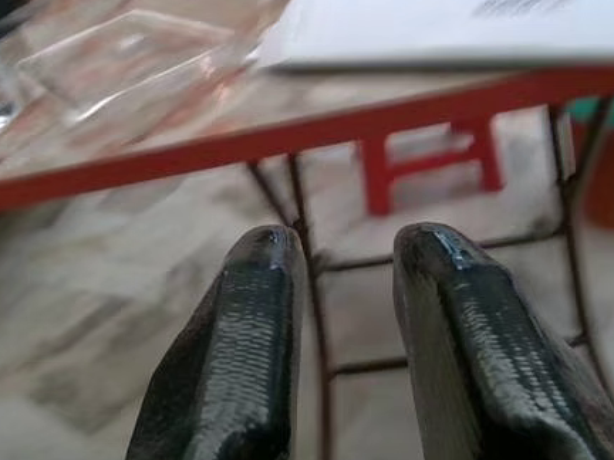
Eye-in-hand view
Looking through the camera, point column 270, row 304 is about 2.7 in away.
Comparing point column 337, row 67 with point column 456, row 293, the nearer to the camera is point column 456, row 293.
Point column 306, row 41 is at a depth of 12.8 in.
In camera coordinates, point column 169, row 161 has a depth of 11.7 in.
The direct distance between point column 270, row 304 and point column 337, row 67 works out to 10.2 in.
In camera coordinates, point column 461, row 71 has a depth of 10.8 in.
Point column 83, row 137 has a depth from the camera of 13.5 in.
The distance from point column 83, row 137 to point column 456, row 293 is 12.6 in.
